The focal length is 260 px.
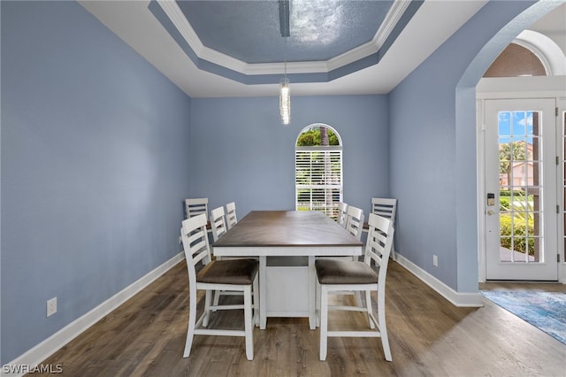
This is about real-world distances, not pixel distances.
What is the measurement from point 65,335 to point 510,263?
4364 millimetres

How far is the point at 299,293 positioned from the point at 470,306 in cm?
171

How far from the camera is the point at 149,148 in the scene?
3225mm

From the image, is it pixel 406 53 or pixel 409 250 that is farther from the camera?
pixel 409 250

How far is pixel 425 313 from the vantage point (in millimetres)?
2363

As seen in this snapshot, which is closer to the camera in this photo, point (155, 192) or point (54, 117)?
point (54, 117)

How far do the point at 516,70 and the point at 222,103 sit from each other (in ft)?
13.4

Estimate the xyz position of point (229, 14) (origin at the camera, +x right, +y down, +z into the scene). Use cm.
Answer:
(-54, -177, 266)

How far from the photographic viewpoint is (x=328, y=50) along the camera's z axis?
3.47 metres

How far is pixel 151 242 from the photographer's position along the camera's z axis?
3.26 meters

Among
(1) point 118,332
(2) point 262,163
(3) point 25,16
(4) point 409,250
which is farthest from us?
(2) point 262,163

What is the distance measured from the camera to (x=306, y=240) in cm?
180

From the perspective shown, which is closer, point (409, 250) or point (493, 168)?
point (493, 168)

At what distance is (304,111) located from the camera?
446cm

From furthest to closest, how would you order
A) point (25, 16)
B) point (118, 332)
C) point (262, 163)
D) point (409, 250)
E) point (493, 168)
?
point (262, 163) → point (409, 250) → point (493, 168) → point (118, 332) → point (25, 16)

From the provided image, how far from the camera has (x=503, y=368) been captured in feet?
5.43

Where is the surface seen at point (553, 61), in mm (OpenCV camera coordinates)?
(3186, -1497, 3086)

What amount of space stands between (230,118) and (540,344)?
446 cm

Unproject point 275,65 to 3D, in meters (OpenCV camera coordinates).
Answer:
(-0.11, -1.79, 3.83)

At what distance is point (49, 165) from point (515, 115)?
14.8 feet

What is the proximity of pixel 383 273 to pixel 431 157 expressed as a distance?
75.3 inches

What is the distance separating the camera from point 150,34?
2.57m

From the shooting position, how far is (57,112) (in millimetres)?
1918
